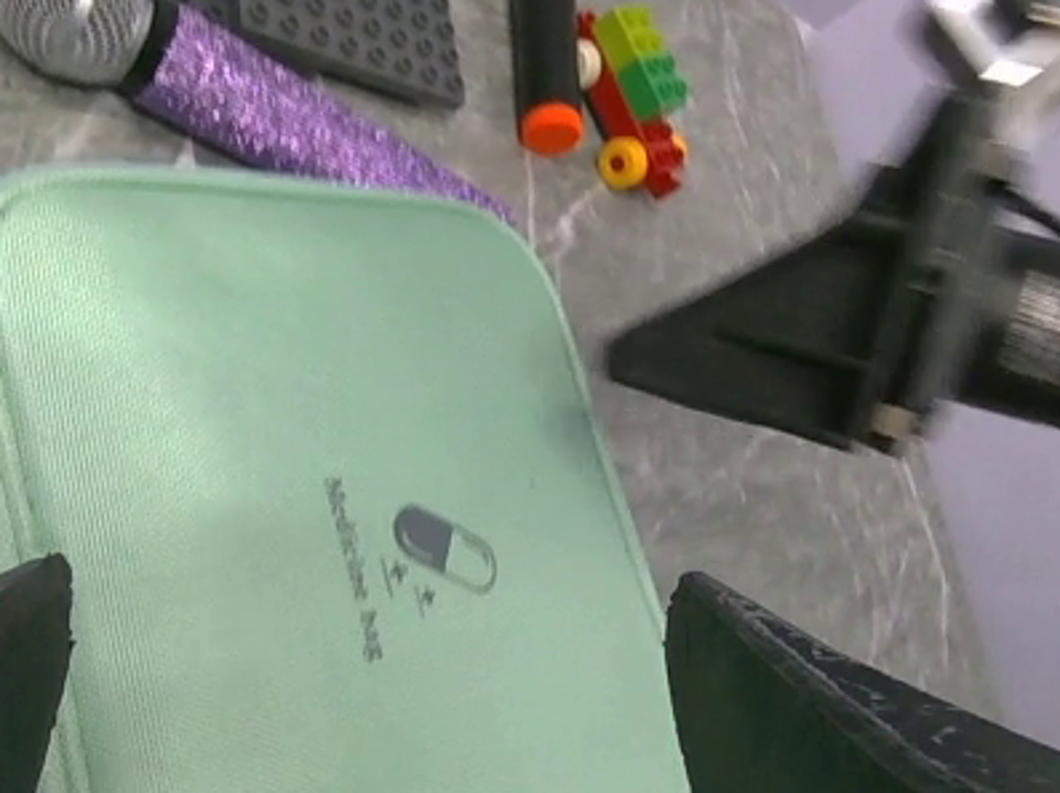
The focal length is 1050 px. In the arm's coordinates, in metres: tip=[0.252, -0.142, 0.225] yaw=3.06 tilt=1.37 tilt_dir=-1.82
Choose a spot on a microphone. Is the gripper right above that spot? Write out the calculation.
Microphone: at (76, 14)
Where the gripper would land: (54, 707)
Error right in the picture ~ -0.013 m (measured parallel to the ground, though from here the point appears right of the landing spot)
Error up in the picture ~ 0.247 m
Picture right, in the arm's axes = (cos(yaw), sin(yaw)) = (cos(3.06), sin(3.06)) = (-0.997, 0.082)
Picture up, in the arm's axes = (-sin(yaw), cos(yaw)) = (-0.082, -0.997)
Move = error right * picture right + error up * picture up = -0.013 * (-0.997, 0.082) + 0.247 * (-0.082, -0.997) = (-0.007, -0.247) m
Goal = tip + move = (0.252, -0.142) + (-0.007, -0.247) = (0.245, -0.389) m
Distance to move = sqrt((-0.007)**2 + (-0.247)**2) = 0.247 m
Lined up (within 0.02 m)? 0.247 >= 0.02, so no
